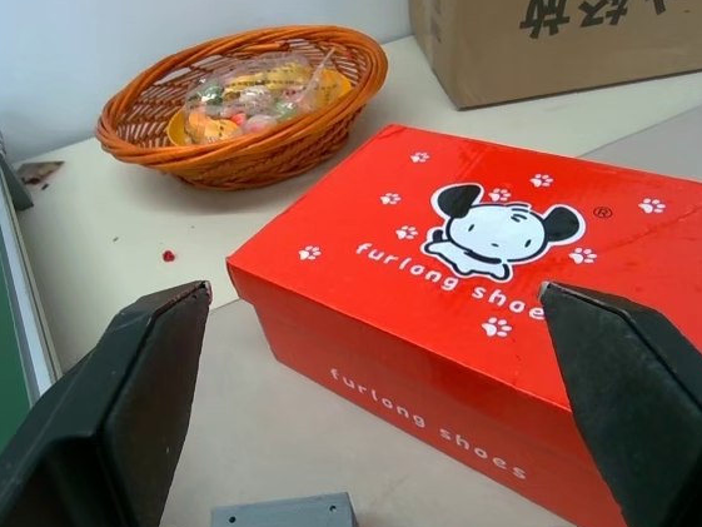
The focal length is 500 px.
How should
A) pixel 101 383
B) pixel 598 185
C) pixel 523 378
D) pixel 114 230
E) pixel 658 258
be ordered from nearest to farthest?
pixel 101 383, pixel 523 378, pixel 658 258, pixel 598 185, pixel 114 230

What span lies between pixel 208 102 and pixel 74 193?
6.41 inches

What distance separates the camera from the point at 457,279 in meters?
0.216

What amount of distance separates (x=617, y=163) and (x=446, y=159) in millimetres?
188

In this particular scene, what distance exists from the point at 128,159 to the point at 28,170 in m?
0.220

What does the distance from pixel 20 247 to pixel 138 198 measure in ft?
0.514

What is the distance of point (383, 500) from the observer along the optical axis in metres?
0.221

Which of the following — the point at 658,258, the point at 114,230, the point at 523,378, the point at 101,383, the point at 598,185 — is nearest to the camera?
the point at 101,383

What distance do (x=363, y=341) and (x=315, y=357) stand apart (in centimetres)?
5.0

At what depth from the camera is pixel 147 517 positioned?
0.069 metres

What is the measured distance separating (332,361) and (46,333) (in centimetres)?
14.5

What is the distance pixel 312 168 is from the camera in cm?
45.2

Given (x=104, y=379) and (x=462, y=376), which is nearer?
(x=104, y=379)

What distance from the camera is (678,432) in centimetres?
6.6

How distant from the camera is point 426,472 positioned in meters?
0.229

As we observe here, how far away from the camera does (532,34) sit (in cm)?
45.5

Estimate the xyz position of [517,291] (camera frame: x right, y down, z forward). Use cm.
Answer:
(6.9, 1.1, 20.6)

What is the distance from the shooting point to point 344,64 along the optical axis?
51.4 cm

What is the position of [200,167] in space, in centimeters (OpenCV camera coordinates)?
(-12.0, -7.7, 39.1)

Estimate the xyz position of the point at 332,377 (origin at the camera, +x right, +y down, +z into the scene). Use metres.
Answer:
(-0.010, 0.060, 0.258)

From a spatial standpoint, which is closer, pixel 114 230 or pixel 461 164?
pixel 461 164

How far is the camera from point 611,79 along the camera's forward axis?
1.587 feet

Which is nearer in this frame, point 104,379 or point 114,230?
point 104,379
